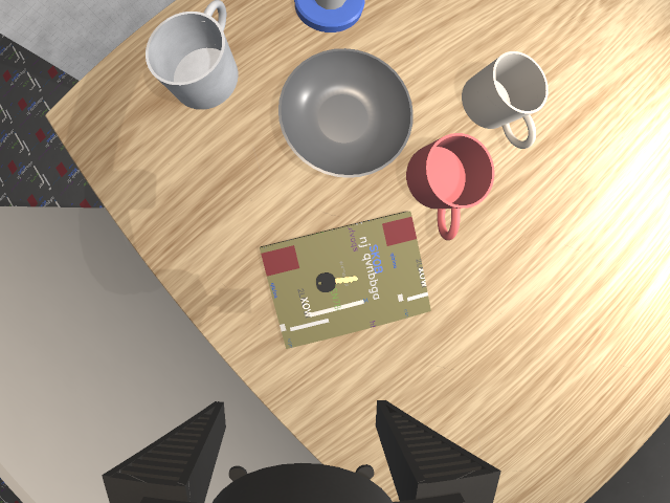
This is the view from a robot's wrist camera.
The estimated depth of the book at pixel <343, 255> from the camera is 46.9 cm.
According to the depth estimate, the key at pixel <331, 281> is 46.7 cm from the camera.
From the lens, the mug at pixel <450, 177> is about 49.0 cm away.
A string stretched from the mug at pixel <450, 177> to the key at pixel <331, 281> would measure 19.9 cm.
